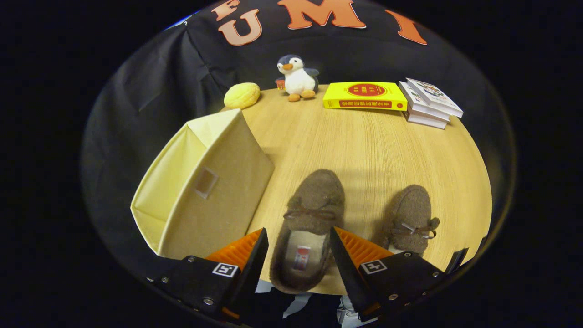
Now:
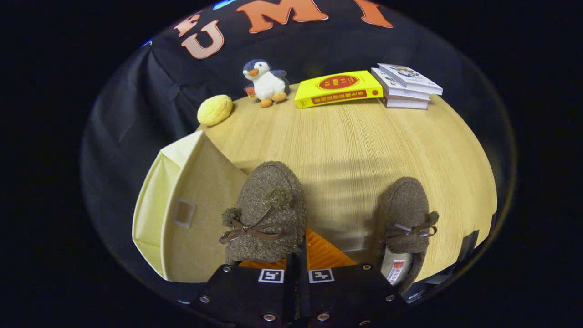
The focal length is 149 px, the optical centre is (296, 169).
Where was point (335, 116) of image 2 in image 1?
[359, 121]
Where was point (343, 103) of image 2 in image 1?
[367, 110]
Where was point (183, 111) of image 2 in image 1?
[208, 92]
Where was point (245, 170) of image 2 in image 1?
[269, 155]
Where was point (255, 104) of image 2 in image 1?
[283, 97]
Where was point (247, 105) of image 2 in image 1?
[274, 96]
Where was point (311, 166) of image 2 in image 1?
[331, 162]
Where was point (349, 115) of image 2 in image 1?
[372, 122]
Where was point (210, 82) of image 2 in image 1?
[240, 69]
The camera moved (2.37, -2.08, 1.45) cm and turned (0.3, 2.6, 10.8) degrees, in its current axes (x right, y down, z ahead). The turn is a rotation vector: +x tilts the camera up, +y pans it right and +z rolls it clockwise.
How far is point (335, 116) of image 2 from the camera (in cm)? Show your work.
Same point in image 1: (359, 121)
Lens distortion: too large to triangulate
Estimated depth: about 36.4 cm
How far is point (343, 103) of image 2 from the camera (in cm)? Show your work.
Same point in image 1: (367, 110)
Lens distortion: too large to triangulate
Estimated depth: about 38.6 cm
